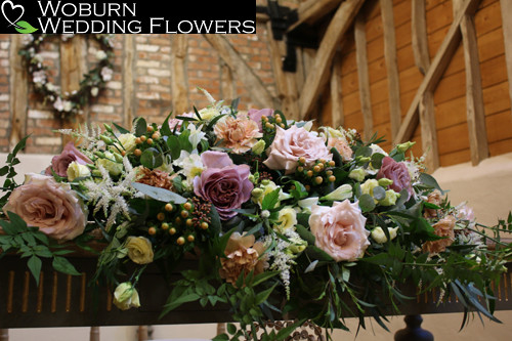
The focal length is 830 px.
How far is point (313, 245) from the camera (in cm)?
108.7
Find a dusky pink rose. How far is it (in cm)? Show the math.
Location: (223, 183)
Endpoints: (207, 152), (236, 214)
Size in the image = √((236 - 207)² + (214 - 152)²) = 68 px
Actual size ≈ 9.0 cm
Distance = focal length · actual size / size in the image = 830 · 9.0 / 68 = 109.9 cm
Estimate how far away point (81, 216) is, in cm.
103.8
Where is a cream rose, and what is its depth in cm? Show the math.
Location: (295, 148)
Endpoints: (267, 153), (325, 144)
Size in the image = √((325 - 267)² + (153 - 144)²) = 59 px
Actual size ≈ 8.3 cm
Distance = focal length · actual size / size in the image = 830 · 8.3 / 59 = 116.8 cm
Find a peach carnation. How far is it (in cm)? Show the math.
Location: (238, 133)
Endpoints: (214, 130), (261, 136)
Size in the image = √((261 - 214)² + (136 - 130)²) = 47 px
Actual size ≈ 6.8 cm
Distance = focal length · actual size / size in the image = 830 · 6.8 / 47 = 120.1 cm
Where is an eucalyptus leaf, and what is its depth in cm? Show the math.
Location: (159, 194)
Endpoints: (131, 184), (185, 202)
Size in the image = √((185 - 131)² + (202 - 184)²) = 57 px
Actual size ≈ 7.1 cm
Distance = focal length · actual size / size in the image = 830 · 7.1 / 57 = 103.4 cm
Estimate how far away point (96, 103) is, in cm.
383.8
